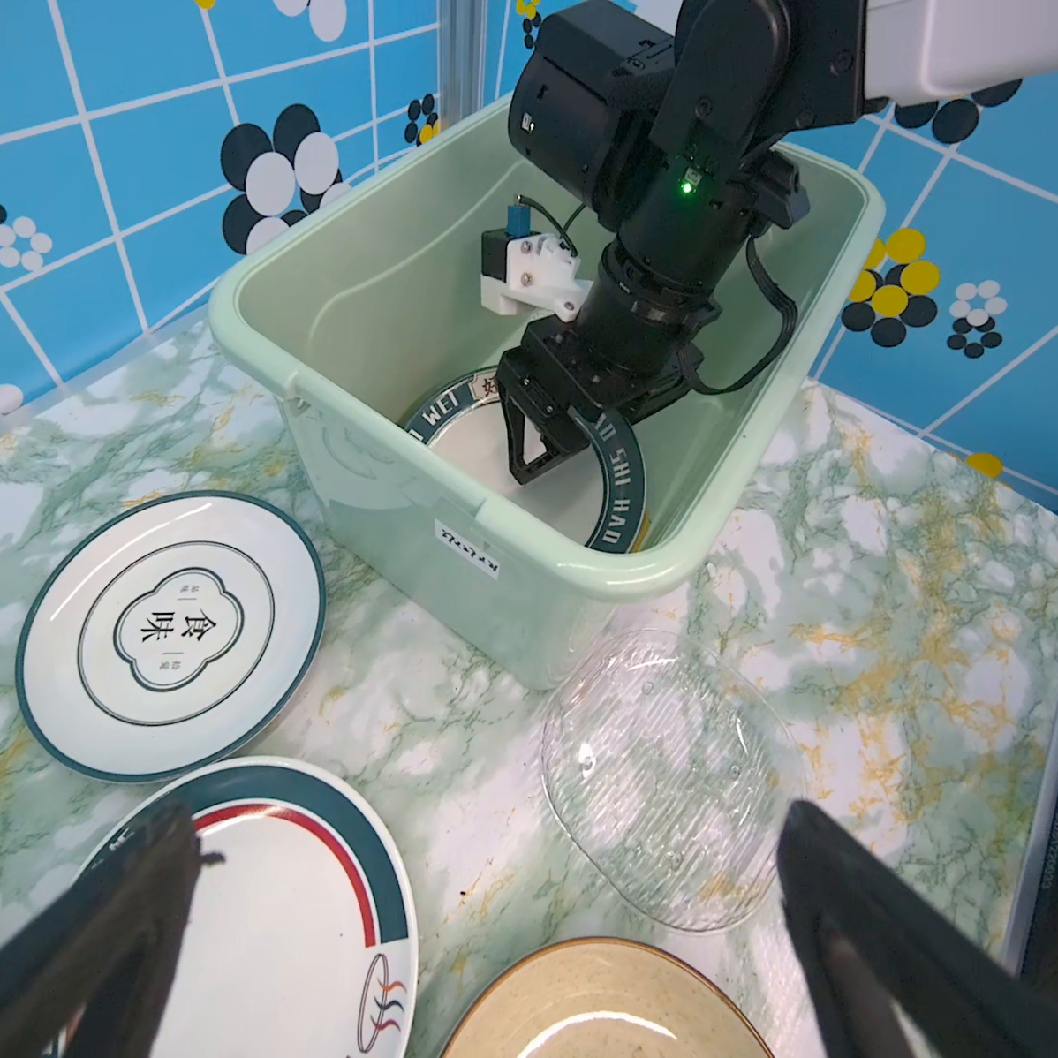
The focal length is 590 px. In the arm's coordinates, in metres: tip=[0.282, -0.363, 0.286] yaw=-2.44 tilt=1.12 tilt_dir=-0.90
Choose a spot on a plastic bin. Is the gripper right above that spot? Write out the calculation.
Plastic bin: at (351, 318)
Spot straight below the gripper: (445, 937)
Gap right in the picture ≈ -0.069 m
Gap up in the picture ≈ 0.287 m
Picture right, in the arm's axes = (cos(yaw), sin(yaw)) = (cos(-2.44), sin(-2.44)) = (-0.764, -0.645)
Picture up, in the arm's axes = (-sin(yaw), cos(yaw)) = (0.645, -0.764)
Move = gap right × picture right + gap up × picture up = -0.069 × (-0.764, -0.645) + 0.287 × (0.645, -0.764) = (0.238, -0.175) m
New position = tip + move = (0.282, -0.363) + (0.238, -0.175) = (0.520, -0.538) m
Length of the move = √(0.238² + (-0.175)²) = 0.295 m
Lined up (within 0.02 m)? 0.295 ≥ 0.02, so no
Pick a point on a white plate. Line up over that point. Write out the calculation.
White plate: at (174, 627)
Spot straight below the gripper: (445, 937)
Gap right in the picture ≈ -0.182 m
Gap up in the picture ≈ 0.156 m
Picture right, in the arm's axes = (cos(yaw), sin(yaw)) = (cos(-2.44), sin(-2.44)) = (-0.764, -0.645)
Picture up, in the arm's axes = (-sin(yaw), cos(yaw)) = (0.645, -0.764)
Move = gap right × picture right + gap up × picture up = -0.182 × (-0.764, -0.645) + 0.156 × (0.645, -0.764) = (0.240, -0.002) m
New position = tip + move = (0.282, -0.363) + (0.240, -0.002) = (0.522, -0.365) m
Length of the move = √(0.240² + (-0.002)²) = 0.240 m
Already lined up (within 0.02 m)? 0.240 ≥ 0.02, so no
